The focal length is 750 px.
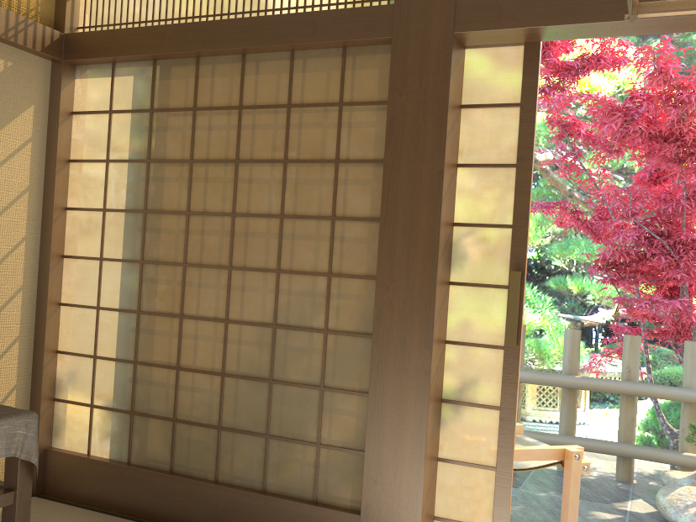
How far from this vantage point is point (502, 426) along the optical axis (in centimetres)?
306

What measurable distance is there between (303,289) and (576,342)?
112 inches

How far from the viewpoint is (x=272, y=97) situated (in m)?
3.41

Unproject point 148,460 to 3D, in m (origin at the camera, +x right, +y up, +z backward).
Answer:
(-0.98, -0.98, -3.61)

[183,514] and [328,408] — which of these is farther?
[183,514]

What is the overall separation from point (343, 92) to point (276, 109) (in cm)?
33

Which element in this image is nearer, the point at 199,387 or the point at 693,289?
the point at 199,387

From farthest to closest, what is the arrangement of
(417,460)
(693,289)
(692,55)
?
(692,55)
(693,289)
(417,460)

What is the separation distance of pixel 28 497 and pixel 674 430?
494 centimetres

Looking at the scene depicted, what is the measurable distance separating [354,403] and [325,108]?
4.27ft

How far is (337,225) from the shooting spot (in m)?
3.27

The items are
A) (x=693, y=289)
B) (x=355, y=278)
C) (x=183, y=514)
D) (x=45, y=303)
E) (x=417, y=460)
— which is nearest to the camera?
(x=417, y=460)

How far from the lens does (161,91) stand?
12.0 ft

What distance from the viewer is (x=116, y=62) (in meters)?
3.77

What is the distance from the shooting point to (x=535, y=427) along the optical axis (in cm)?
886

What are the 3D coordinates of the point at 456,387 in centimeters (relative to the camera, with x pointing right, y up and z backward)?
(46, -53, -315)

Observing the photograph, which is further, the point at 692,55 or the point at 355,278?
the point at 692,55

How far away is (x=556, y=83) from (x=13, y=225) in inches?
172

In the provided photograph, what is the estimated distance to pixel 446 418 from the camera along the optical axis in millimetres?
3160

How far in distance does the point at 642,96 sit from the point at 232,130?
3.02 meters

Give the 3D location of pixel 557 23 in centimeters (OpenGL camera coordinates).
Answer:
(79, 89, -285)

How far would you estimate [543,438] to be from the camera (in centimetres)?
540

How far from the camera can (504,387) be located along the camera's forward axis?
3059mm
